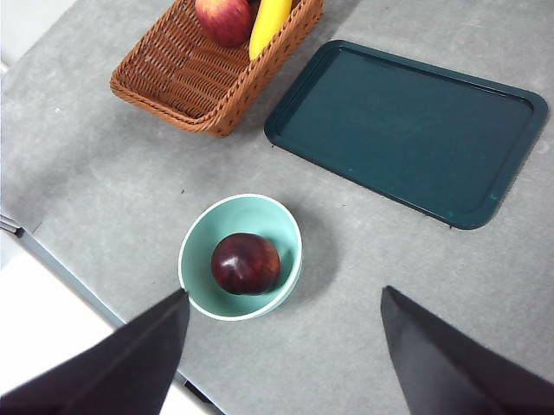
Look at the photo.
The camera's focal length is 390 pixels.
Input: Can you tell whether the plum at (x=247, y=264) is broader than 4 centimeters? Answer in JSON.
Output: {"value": true}
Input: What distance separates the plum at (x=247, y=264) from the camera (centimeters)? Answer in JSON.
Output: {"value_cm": 35}
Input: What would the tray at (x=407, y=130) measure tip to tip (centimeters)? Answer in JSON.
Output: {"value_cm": 27}
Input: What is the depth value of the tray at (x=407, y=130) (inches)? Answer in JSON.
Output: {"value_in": 16}
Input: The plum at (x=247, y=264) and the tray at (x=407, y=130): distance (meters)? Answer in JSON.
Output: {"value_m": 0.22}
